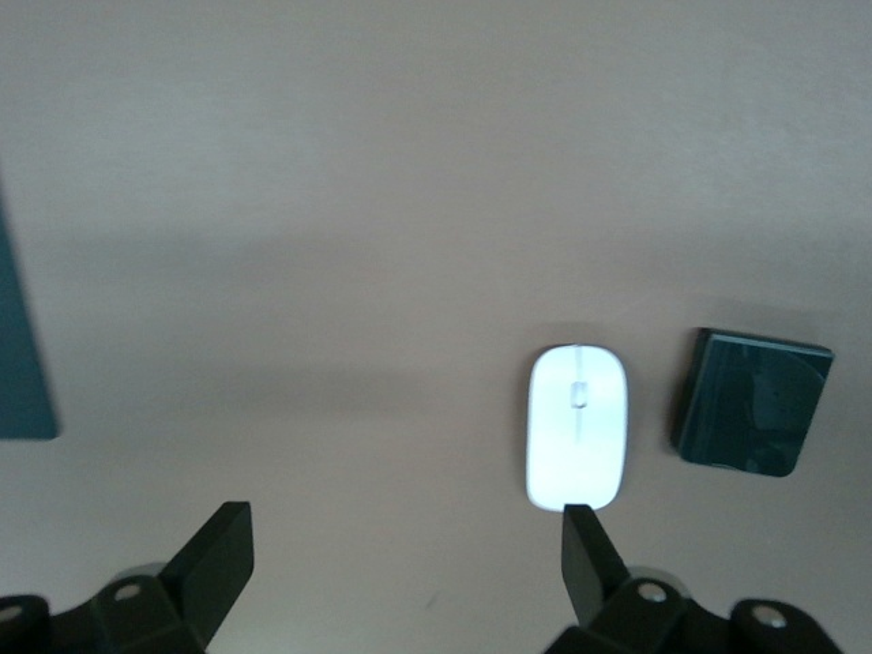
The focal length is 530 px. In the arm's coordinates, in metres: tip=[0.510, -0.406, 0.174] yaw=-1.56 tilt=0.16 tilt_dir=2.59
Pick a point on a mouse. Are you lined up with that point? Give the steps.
Mouse: at (577, 425)
Going straight down, the gripper lands at: (448, 368)
Error right in the image ≈ 0.078 m
Error up in the image ≈ -0.027 m
Image right, in the arm's axes = (cos(yaw), sin(yaw)) = (cos(-1.56), sin(-1.56)) = (0.011, -1.000)
Image up, in the arm's axes = (-sin(yaw), cos(yaw)) = (1.000, 0.011)
Move = error right × image right + error up × image up = 0.078 × (0.011, -1.000) + (-0.027) × (1.000, 0.011) = (-0.026, -0.078) m
Target = tip + move = (0.510, -0.406) + (-0.026, -0.078) = (0.484, -0.484) m
Length of the move = √((-0.026)² + (-0.078)²) = 0.082 m
Lined up (within 0.02 m)? 0.082 ≥ 0.02, so no
